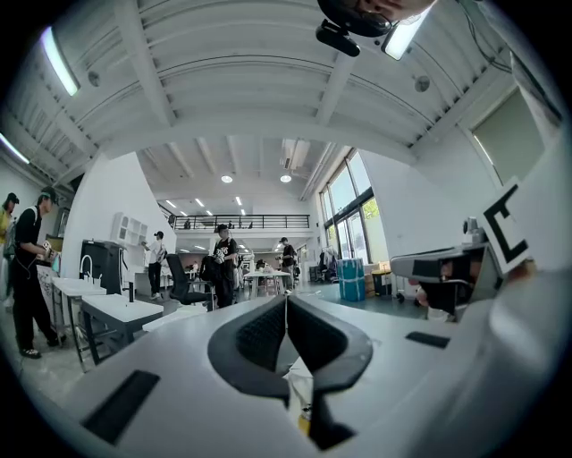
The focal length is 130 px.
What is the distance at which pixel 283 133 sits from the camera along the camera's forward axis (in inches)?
58.37

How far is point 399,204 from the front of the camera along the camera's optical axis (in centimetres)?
234.5

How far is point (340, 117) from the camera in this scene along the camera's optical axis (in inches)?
57.18

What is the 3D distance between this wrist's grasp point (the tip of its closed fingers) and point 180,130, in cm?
211.1

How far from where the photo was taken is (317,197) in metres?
6.843

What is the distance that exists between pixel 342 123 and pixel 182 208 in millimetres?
8308

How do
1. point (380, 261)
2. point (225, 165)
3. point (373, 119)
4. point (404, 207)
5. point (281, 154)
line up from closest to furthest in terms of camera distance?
point (373, 119) < point (404, 207) < point (380, 261) < point (281, 154) < point (225, 165)

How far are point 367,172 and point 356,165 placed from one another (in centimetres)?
117.5

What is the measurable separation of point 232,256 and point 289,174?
5.941m

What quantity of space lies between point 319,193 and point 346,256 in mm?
3598

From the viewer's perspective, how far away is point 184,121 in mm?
1200

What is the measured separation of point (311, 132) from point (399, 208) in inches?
94.27

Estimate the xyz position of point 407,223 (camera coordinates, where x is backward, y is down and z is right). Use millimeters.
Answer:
(-2159, -122, 2480)

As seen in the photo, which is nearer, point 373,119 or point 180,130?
point 180,130

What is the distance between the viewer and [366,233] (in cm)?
378.5

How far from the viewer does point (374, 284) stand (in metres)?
2.654

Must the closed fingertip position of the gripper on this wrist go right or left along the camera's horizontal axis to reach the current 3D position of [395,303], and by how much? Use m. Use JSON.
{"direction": "right", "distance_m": 1.895}

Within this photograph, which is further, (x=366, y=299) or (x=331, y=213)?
(x=331, y=213)

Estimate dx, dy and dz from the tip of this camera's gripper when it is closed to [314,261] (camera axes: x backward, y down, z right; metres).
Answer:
(-6.912, 1.678, 1.587)

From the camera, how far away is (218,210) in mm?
6964

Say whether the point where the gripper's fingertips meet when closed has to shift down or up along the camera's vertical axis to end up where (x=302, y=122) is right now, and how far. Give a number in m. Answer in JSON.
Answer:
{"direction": "up", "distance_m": 1.354}

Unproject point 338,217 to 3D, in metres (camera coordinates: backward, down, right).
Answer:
(-5.268, -0.465, 2.193)

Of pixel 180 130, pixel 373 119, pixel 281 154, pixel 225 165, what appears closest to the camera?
pixel 180 130

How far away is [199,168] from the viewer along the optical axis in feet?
20.348

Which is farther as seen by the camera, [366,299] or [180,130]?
[366,299]

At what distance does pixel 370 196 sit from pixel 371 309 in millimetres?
3057

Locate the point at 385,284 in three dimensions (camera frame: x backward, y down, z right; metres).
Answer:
(-2.318, 1.160, 2.110)
